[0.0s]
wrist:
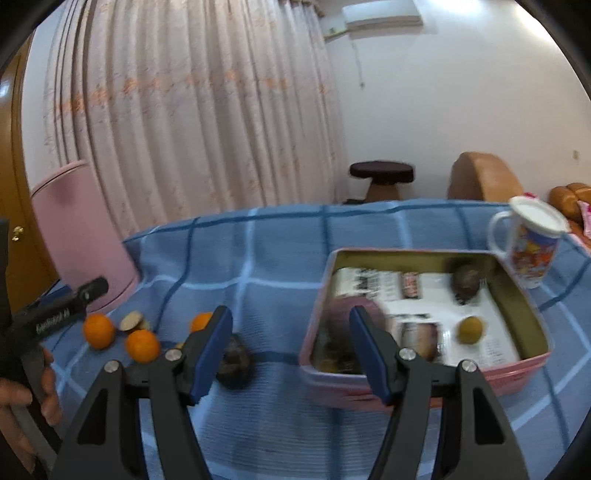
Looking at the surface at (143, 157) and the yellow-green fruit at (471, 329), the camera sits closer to the yellow-green fruit at (471, 329).
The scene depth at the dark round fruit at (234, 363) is 0.152 m.
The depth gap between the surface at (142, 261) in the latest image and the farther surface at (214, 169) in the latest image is 0.852 m.
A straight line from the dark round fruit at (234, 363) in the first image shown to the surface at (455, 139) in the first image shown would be 2.516 m long.
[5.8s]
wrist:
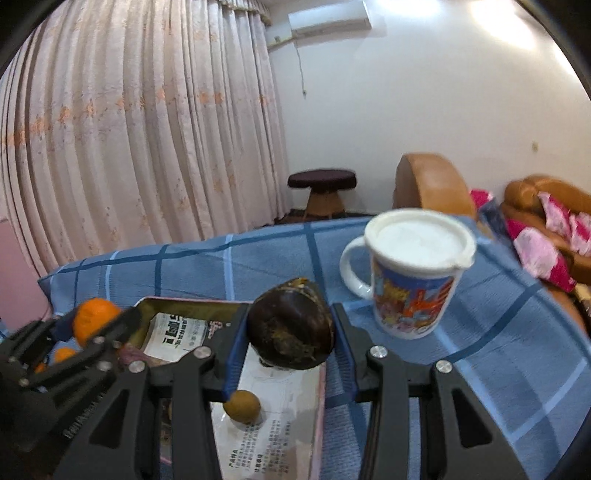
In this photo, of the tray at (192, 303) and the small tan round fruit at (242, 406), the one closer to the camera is the small tan round fruit.
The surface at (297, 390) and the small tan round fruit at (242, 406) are 0.049 m apart.
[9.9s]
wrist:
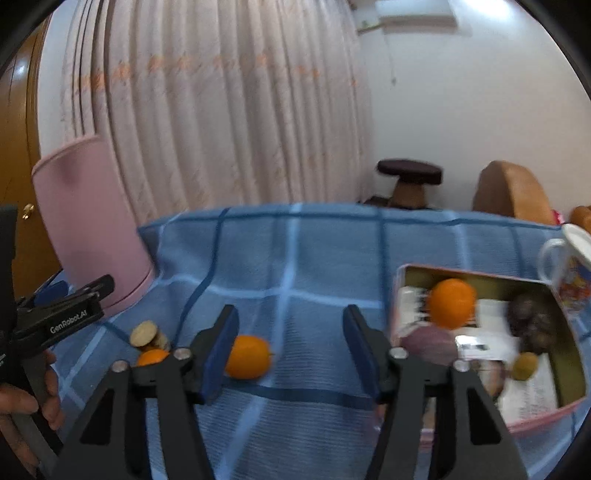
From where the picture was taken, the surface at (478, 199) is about 1.343 m away.
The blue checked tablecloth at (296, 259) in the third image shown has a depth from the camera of 0.257 m.
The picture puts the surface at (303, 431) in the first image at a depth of 0.120 m.
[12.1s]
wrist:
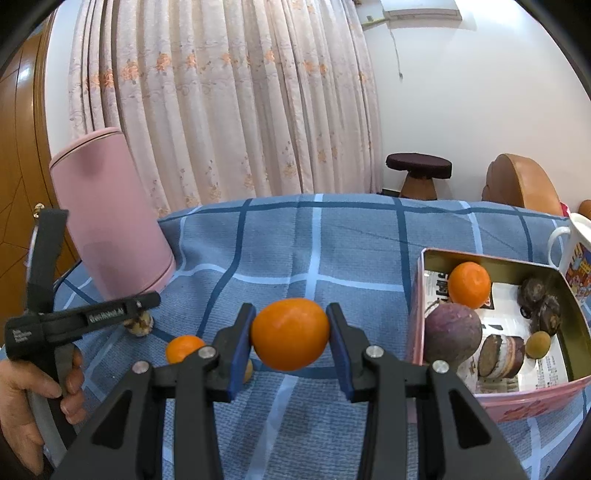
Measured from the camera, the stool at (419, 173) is 1.603 m away.
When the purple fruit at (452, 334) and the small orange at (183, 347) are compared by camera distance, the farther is the small orange.
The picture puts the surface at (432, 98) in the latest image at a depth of 1.495 m.
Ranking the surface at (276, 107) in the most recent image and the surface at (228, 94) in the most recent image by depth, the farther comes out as the surface at (276, 107) in the most recent image.
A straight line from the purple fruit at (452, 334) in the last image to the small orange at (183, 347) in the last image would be 0.194 m long.
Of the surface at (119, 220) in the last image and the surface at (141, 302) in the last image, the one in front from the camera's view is the surface at (141, 302) in the last image.
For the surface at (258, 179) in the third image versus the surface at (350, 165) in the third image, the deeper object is the surface at (350, 165) in the third image.
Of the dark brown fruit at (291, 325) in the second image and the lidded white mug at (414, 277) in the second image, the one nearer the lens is the dark brown fruit.
